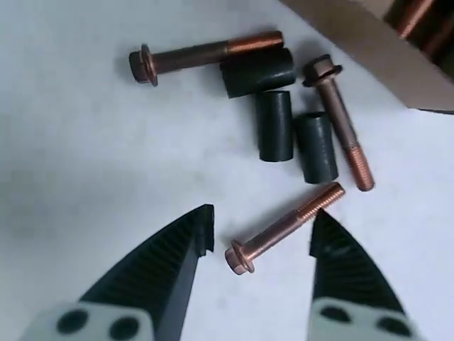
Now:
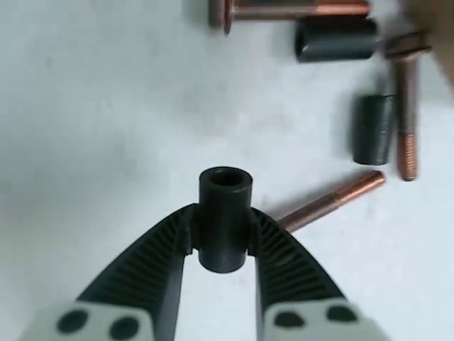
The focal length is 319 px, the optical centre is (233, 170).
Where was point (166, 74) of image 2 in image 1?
[108, 128]
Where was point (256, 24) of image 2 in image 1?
[181, 67]
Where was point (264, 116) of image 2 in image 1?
[209, 148]
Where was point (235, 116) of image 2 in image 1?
[181, 154]
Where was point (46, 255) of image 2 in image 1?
[40, 303]
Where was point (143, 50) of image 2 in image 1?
[83, 110]
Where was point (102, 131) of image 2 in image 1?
[63, 187]
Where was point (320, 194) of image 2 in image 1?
[280, 211]
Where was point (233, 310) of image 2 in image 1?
[221, 329]
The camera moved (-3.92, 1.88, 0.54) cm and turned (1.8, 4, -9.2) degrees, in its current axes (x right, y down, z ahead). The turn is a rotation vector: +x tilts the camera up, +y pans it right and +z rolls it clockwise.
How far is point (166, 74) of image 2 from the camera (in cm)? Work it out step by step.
In image 1: (108, 128)
Lens distortion: small
With the camera's turn undone = (108, 128) rotated by (-1.8, -4, 9.2) degrees = (90, 115)
Parallax in x = 90 − 166 = -76 px
Pixels from centre = 90 − 233 = -143 px
Depth = (focal length × move right − pixels from centre × move ahead) ÷ parallax = (319 × (-3.92) − (-143) × 0.54) ÷ (-76) = (-1250.48 − (-77.22)) ÷ (-76) = -1173.26 ÷ (-76) = 15.4 cm
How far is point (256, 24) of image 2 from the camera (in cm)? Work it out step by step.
In image 1: (181, 67)
Lens distortion: small
With the camera's turn undone = (181, 67) rotated by (-1.8, -4, 9.2) degrees = (175, 68)
Parallax in x = 175 − 256 = -81 px
Pixels from centre = 175 − 233 = -58 px
Depth = (focal length × move right − pixels from centre × move ahead) ÷ parallax = (319 × (-3.92) − (-58) × 0.54) ÷ (-81) = (-1250.48 − (-31.32)) ÷ (-81) = -1219.16 ÷ (-81) = 15.1 cm
